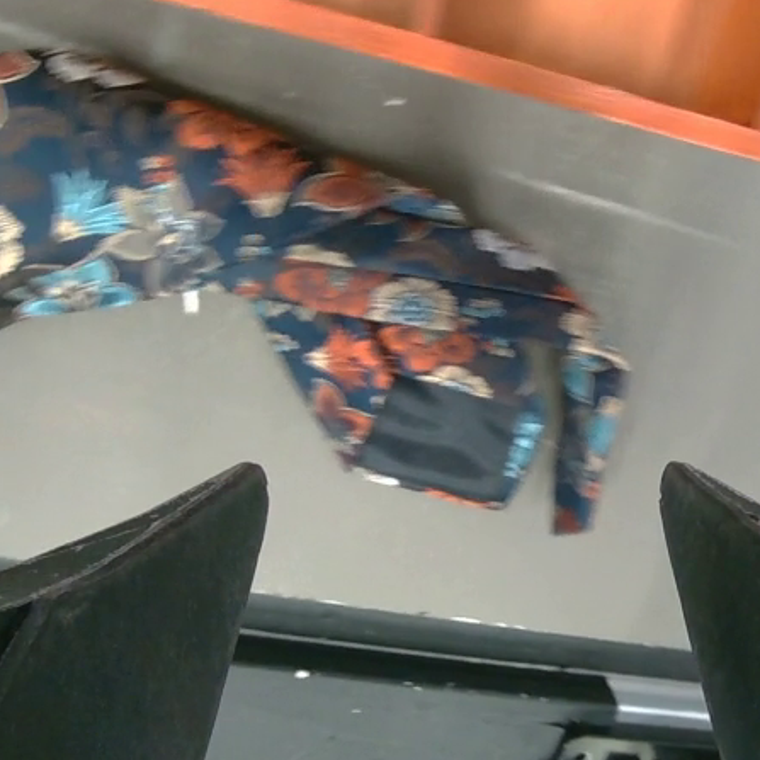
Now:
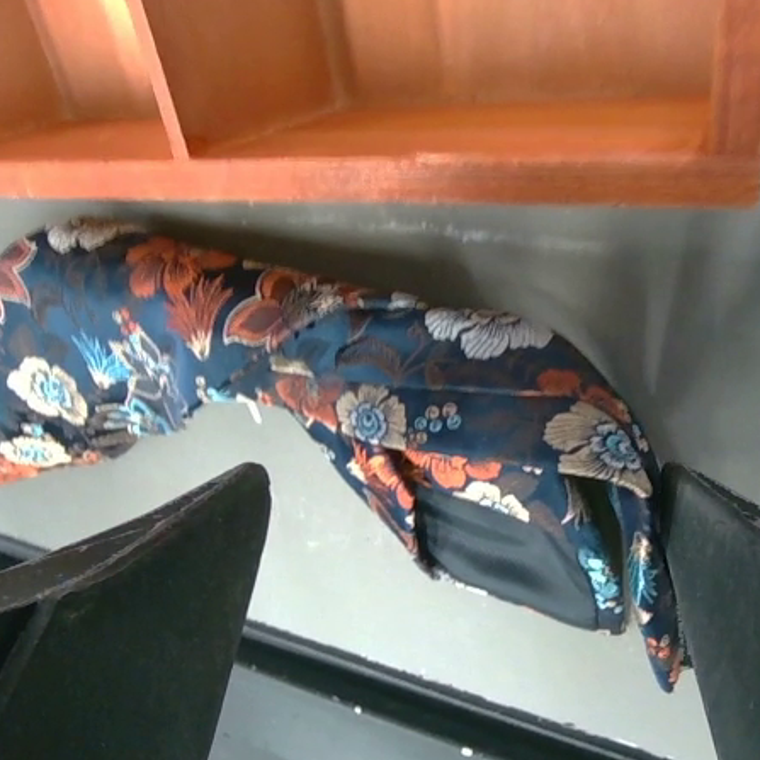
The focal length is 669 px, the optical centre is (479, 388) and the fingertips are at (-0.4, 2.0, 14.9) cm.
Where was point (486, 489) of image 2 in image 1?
[454, 372]
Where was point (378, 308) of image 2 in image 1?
[429, 216]
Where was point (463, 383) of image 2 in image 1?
[507, 285]
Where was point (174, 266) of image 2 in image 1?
[238, 127]
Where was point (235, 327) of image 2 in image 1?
[312, 193]
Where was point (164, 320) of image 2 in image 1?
[218, 175]
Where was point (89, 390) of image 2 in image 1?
[35, 241]
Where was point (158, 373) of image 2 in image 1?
[171, 231]
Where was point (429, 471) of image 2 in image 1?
[404, 357]
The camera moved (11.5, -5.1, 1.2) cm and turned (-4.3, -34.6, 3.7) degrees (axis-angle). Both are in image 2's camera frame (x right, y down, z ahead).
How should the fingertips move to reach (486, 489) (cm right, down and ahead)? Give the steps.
Same point in image 1: (454, 372)
Lens distortion: small
Corrected for the turn = (454, 372) rotated by (4.3, 34.6, -3.7) degrees = (902, 299)
Parallax in x = 902 − 486 = 416 px
Pixels from centre = 902 − 479 = 423 px
Depth = (focal length × move right − pixels from centre × move ahead) ÷ parallax = (669 × 11.5 − 423 × 1.2) ÷ 416 = (7693.5 − 507.6) ÷ 416 = 7185.9 ÷ 416 = 17.3 cm
Right of the camera = (x − centre x) × depth ÷ focal length = (486 − 479) × 17.3 ÷ 669 = 0.2 cm
Down from the camera = (y − centre y) × depth ÷ focal length = (489 − 388) × 17.3 ÷ 669 = 2.6 cm
Offset = (right, down, depth) − fingertips = (0.2, 2.6, 17.3) − (-0.4, 2.0, 14.9) = (0.6, 0.6, 2.4) cm
Between the fingers? no
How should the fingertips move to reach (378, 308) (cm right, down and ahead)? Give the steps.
Same point in image 1: (429, 216)
Lens distortion: small
Corrected for the turn = (429, 216) rotated by (4.3, 34.6, -3.7) degrees = (858, 119)
Parallax in x = 858 − 378 = 480 px
Pixels from centre = 858 − 479 = 379 px
Depth = (focal length × move right − pixels from centre × move ahead) ÷ parallax = (669 × 11.5 − 379 × 1.2) ÷ 480 = (7693.5 − 454.8) ÷ 480 = 7238.7 ÷ 480 = 15.1 cm
Right of the camera = (x − centre x) × depth ÷ focal length = (378 − 479) × 15.1 ÷ 669 = -2.3 cm
Down from the camera = (y − centre y) × depth ÷ focal length = (308 − 388) × 15.1 ÷ 669 = -1.8 cm
Offset = (right, down, depth) − fingertips = (-2.3, -1.8, 15.1) − (-0.4, 2.0, 14.9) = (-1.9, -3.8, 0.2) cm
Between the fingers? no
